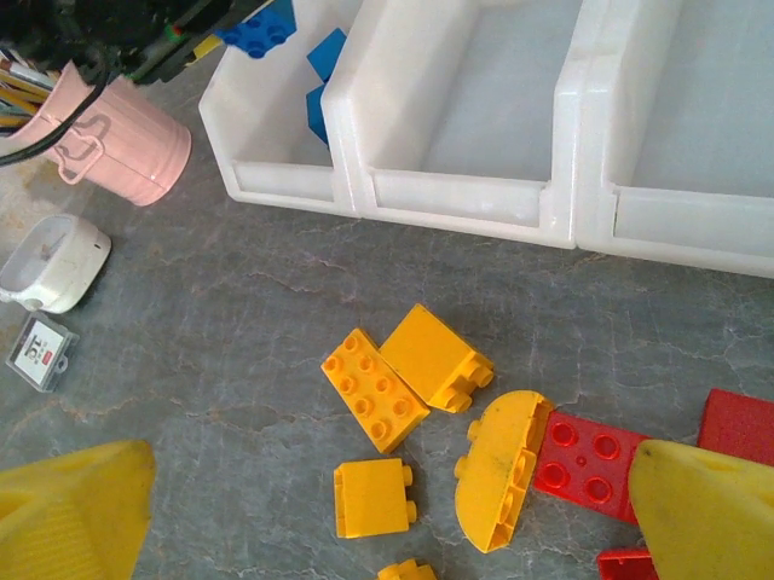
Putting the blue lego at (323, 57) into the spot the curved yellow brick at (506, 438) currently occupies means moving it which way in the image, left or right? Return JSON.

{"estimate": "right"}

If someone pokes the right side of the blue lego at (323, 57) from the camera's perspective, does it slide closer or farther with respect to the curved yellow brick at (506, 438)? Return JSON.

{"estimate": "farther"}

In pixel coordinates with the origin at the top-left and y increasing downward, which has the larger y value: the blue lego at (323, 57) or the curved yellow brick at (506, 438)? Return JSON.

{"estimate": "the curved yellow brick"}

